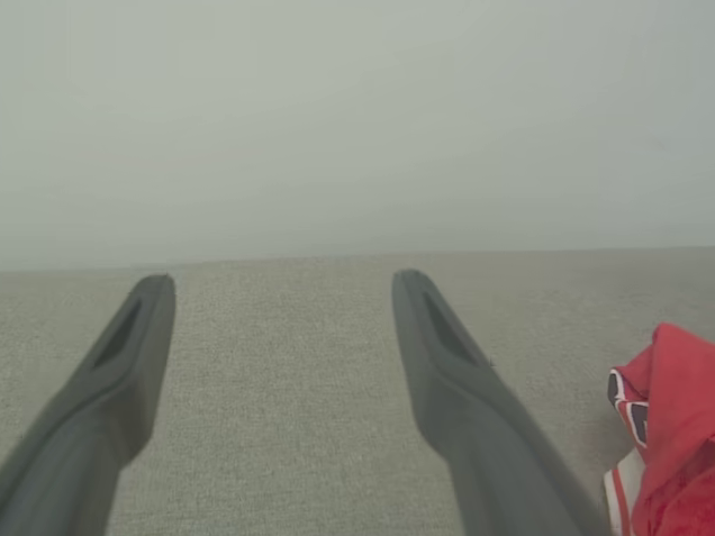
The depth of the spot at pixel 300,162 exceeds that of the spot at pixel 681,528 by 16.3 inches.
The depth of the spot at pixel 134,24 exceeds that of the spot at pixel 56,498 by 18.4 inches.
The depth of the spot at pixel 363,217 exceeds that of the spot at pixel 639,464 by 15.4 inches.
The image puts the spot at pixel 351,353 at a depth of 14.2 inches.
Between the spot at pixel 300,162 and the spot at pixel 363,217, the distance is 4.2 inches.
